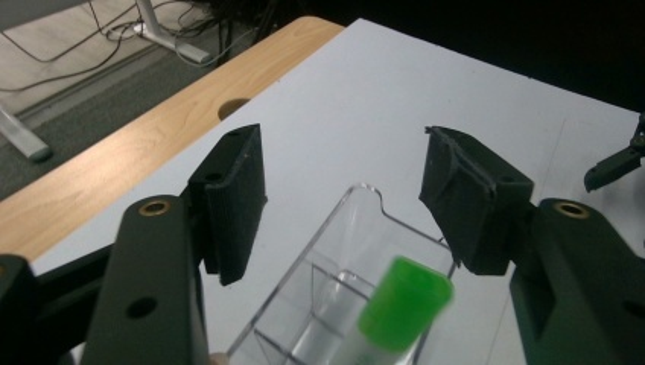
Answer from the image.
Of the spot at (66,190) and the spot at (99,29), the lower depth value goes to the spot at (66,190).
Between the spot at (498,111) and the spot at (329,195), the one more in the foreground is the spot at (329,195).
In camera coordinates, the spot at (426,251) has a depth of 175 millimeters.
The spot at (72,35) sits 1629 millimeters from the camera.
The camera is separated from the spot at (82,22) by 1722 millimeters.
